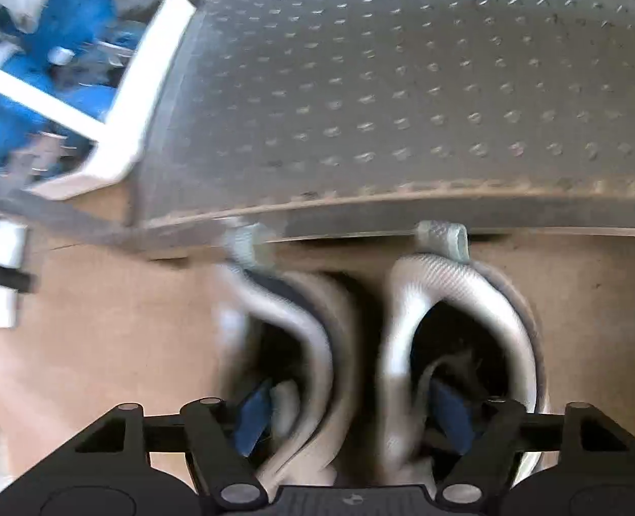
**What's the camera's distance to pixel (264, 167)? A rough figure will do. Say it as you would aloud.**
Two hundred thirty-five millimetres

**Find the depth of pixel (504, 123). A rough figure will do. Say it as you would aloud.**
One hundred eighty-one millimetres

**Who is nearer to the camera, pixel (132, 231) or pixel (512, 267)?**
Pixel (512, 267)

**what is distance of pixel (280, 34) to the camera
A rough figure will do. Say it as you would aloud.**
Two hundred sixty-six millimetres

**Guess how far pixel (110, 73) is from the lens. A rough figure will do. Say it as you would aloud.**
Two hundred eighty-seven millimetres

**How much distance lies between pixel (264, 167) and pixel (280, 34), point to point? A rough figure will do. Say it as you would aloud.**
One hundred twenty-five millimetres

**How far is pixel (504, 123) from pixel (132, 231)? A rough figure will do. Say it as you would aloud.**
Two hundred sixty-five millimetres

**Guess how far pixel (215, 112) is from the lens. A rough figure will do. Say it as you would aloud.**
Two hundred sixty-eight millimetres

